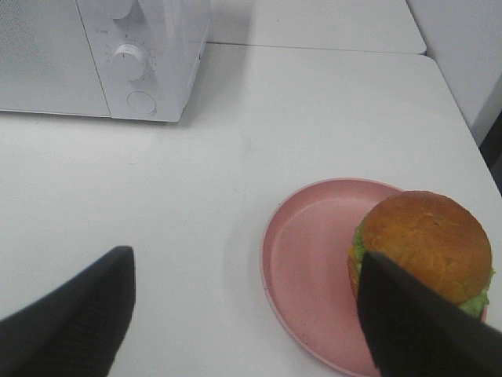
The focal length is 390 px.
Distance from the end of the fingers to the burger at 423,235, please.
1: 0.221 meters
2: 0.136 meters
1
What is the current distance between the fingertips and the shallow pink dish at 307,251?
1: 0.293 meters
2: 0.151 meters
1
